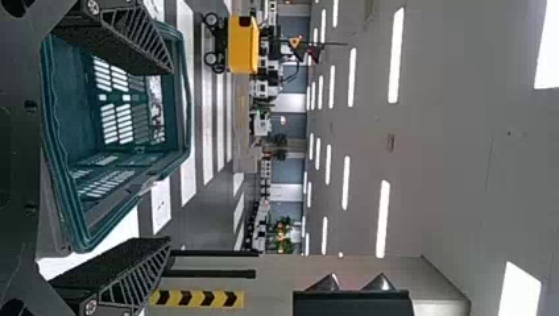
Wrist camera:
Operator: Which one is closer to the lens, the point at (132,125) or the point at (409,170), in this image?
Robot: The point at (132,125)
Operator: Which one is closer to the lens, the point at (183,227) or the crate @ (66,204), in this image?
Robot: The crate @ (66,204)
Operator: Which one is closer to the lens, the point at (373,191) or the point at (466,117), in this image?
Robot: The point at (466,117)
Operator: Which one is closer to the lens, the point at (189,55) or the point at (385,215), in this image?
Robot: The point at (189,55)
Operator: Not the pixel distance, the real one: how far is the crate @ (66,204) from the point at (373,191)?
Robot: 4.95 m
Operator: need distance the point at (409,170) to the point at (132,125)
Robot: 3.59 m
